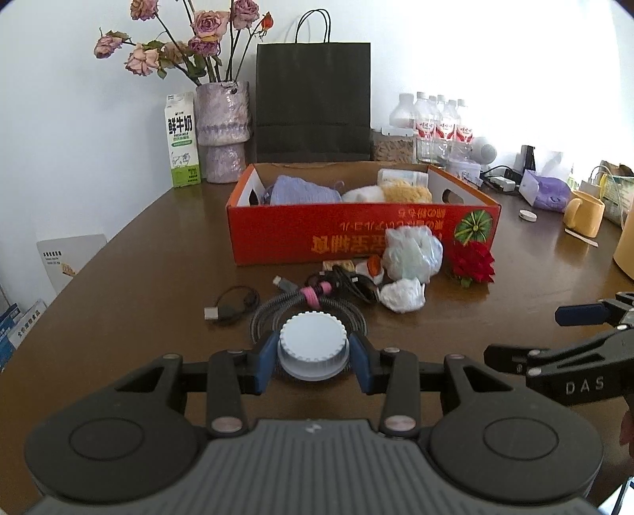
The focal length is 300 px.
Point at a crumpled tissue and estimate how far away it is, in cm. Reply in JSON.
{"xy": [402, 295], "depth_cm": 25.4}
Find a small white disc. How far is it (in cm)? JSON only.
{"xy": [528, 216], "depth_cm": 47.3}
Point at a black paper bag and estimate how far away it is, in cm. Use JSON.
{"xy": [313, 103], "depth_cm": 57.8}
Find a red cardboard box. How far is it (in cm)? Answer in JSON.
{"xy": [357, 234], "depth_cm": 31.6}
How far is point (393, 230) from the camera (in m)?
0.286
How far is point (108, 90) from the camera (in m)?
0.590
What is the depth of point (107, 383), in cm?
18.2
